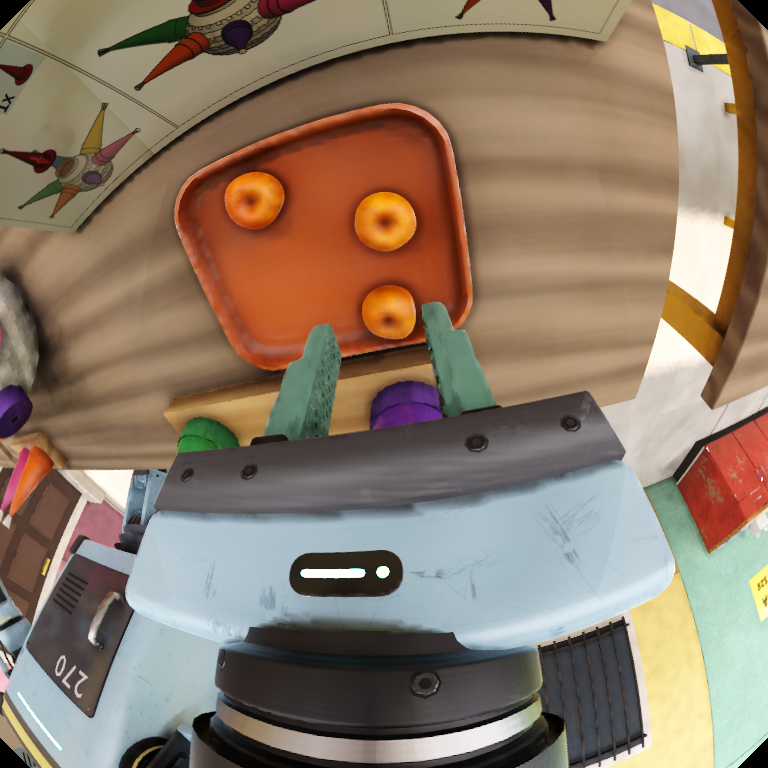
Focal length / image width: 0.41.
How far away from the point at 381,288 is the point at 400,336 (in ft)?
0.10

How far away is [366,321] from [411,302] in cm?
3.0

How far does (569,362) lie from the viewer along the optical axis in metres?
0.24

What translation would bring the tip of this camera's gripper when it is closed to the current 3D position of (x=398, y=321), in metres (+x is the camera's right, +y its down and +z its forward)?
(0.011, -0.011, 0.034)

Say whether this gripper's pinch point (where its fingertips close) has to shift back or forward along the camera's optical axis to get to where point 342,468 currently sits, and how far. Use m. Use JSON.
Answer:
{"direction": "back", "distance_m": 0.089}

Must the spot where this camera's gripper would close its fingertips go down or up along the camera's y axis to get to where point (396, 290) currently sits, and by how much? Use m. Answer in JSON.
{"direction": "up", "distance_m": 0.030}

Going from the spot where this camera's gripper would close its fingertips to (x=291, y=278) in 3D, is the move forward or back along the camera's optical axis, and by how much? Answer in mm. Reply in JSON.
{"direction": "forward", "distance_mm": 44}

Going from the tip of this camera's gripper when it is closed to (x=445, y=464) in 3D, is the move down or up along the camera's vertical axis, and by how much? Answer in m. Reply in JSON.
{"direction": "down", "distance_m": 0.041}

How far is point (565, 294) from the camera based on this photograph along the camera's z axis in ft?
0.67

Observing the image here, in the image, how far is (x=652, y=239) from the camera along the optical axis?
16.6 cm

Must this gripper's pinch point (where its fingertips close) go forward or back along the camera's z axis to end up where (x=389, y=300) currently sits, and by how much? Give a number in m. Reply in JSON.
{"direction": "forward", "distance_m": 0.027}

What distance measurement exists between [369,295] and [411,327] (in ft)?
0.11

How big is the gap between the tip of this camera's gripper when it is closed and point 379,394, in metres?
0.09

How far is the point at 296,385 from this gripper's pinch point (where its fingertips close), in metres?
0.06

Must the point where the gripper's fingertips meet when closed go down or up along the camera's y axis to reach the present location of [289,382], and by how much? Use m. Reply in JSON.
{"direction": "down", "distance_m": 0.025}

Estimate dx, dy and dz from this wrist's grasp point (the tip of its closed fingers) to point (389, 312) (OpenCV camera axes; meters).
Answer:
(0.005, -0.016, 0.029)

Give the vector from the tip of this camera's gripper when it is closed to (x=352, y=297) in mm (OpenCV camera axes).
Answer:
(-19, -32, 55)

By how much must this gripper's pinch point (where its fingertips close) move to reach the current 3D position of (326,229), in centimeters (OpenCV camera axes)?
(-3.3, -6.9, 2.4)

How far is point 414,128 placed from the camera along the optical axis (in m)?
0.13

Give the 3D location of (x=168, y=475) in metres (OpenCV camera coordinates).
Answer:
(-0.059, 0.025, 0.070)
